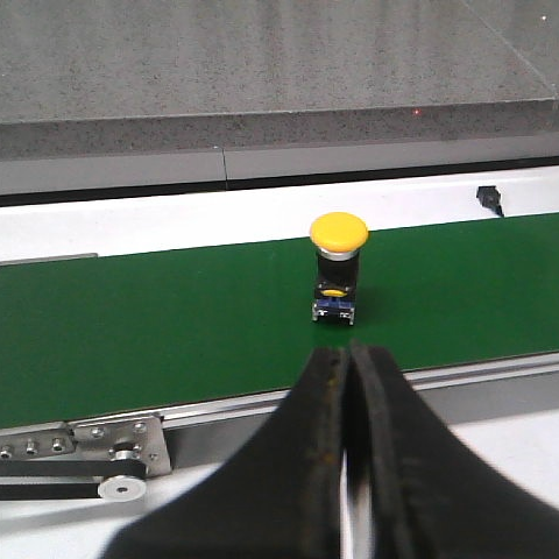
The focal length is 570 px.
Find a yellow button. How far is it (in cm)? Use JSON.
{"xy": [338, 232], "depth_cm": 36.2}
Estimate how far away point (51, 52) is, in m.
0.68
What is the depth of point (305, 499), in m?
0.06
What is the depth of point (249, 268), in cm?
44.7
